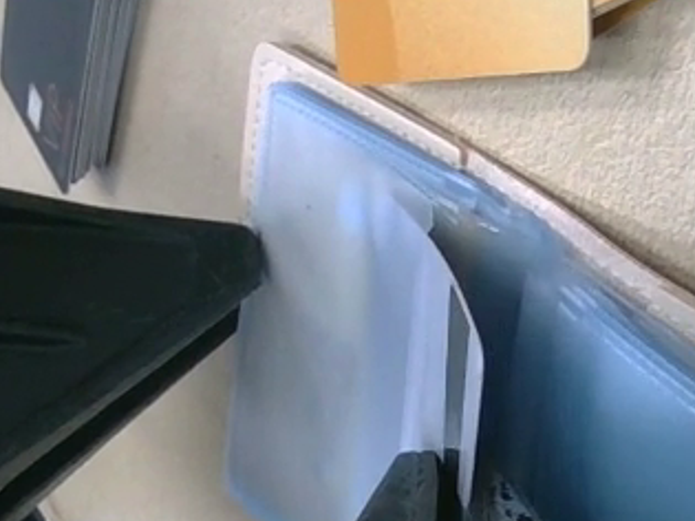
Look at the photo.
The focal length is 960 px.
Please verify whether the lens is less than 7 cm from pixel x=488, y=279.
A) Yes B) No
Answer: B
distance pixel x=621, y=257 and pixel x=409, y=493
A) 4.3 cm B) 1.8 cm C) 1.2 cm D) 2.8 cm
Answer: A
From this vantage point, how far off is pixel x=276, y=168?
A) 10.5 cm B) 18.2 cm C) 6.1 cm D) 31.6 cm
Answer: B
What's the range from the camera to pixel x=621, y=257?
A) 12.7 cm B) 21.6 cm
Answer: A
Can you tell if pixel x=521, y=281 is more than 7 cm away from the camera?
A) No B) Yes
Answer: B
